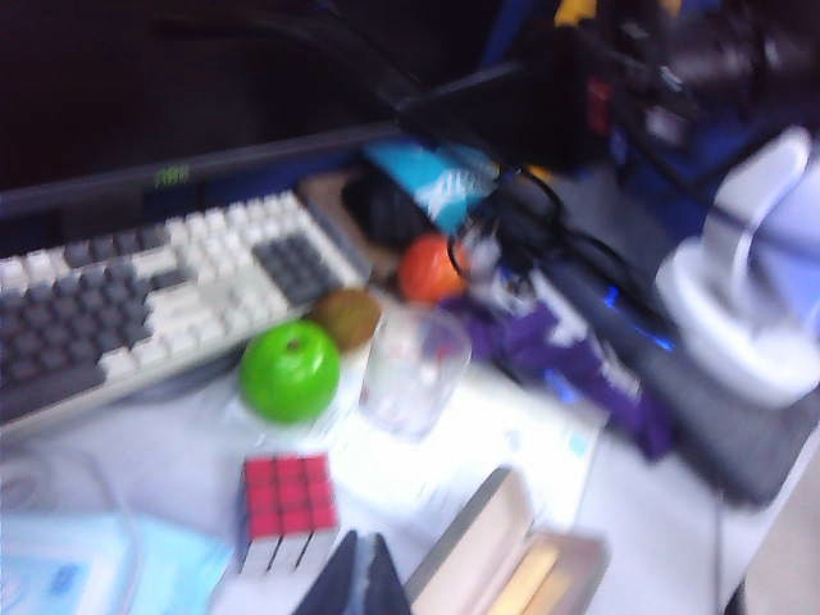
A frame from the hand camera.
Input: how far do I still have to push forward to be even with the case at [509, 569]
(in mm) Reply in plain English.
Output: Ignoring sideways offset, the case at [509, 569] is ahead of the fingertips along the gripper's pointing direction by 218 mm.
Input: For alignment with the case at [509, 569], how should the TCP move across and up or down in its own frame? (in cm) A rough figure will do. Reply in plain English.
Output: Aligning the claw with the case at [509, 569] in gripper coordinates takes 7 cm right and 30 cm down.
